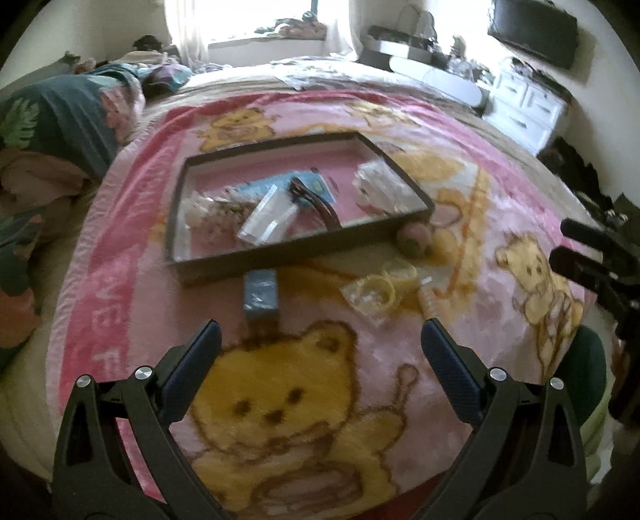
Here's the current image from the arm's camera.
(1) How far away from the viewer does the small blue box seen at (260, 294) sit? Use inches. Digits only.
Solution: 7.8
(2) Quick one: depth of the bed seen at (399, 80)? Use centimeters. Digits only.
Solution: 101.9
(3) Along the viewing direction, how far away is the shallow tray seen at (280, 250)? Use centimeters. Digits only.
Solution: 22.9
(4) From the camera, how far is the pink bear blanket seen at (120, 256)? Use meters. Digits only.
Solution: 0.250
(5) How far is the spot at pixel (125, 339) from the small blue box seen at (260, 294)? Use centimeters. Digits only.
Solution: 15.6
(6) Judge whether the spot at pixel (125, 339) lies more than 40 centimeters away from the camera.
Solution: No
